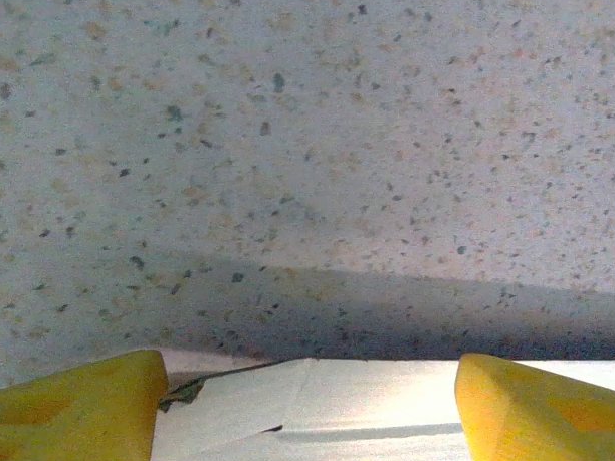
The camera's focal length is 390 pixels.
Q: Compared with the point at column 125, row 60, is the point at column 516, row 73 closer to the camera?
A: No
Q: Tell me: the point at column 120, row 36 or the point at column 302, row 384, which is nearer the camera? Tell me briefly.
A: Pretty sure it's the point at column 120, row 36.
Q: Looking from the camera, how much further away is the point at column 435, row 351 than the point at column 184, row 149, in cm? Tell me briefly.
A: Around 4.2 cm deeper.
Q: From the point at column 302, row 384, how far is the point at column 125, row 60, in cm? Tell me briefly.
A: About 10.2 cm apart.
